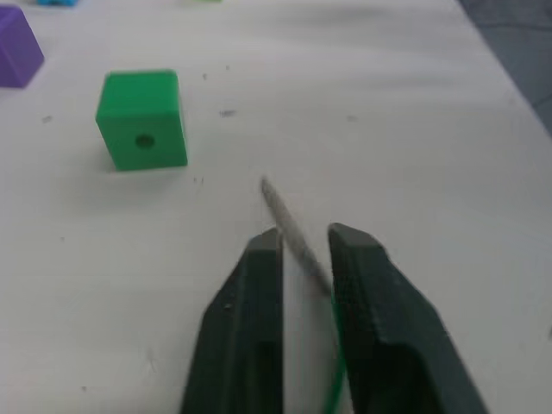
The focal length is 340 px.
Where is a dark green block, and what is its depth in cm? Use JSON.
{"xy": [141, 119], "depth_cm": 12.3}
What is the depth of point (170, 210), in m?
0.129
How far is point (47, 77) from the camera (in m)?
0.179
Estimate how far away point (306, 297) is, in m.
0.110
